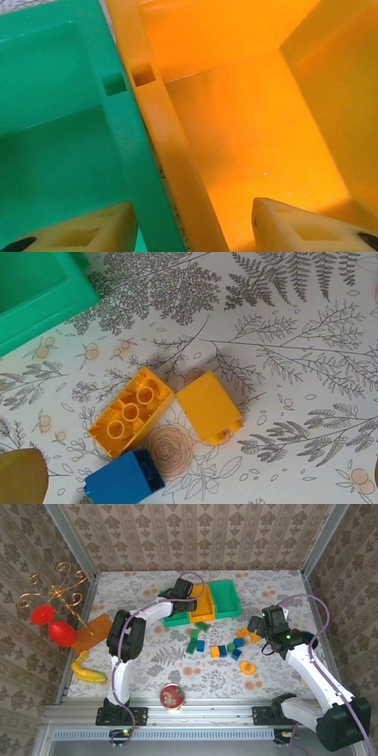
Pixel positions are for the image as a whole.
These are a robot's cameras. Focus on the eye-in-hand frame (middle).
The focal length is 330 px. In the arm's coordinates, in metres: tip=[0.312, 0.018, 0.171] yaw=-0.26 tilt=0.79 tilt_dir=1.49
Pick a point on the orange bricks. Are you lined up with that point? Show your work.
Orange bricks: at (130, 412)
Spot straight below the gripper: (249, 456)
Offset right in the picture ≈ -0.084 m
Offset up in the picture ≈ 0.032 m
Picture right, in the arm's axes = (cos(yaw), sin(yaw)) = (cos(-0.26), sin(-0.26)) = (0.966, -0.257)
Picture up, in the arm's axes = (-sin(yaw), cos(yaw)) = (0.257, 0.966)
Move = offset right × picture right + offset up × picture up = -0.084 × (0.966, -0.257) + 0.032 × (0.257, 0.966) = (-0.073, 0.053) m
Goal = tip + move = (0.312, 0.018) + (-0.073, 0.053) = (0.239, 0.071) m
Distance to move = √((-0.073)² + 0.053²) = 0.090 m
Lined up (within 0.02 m)? 0.090 ≥ 0.02, so no
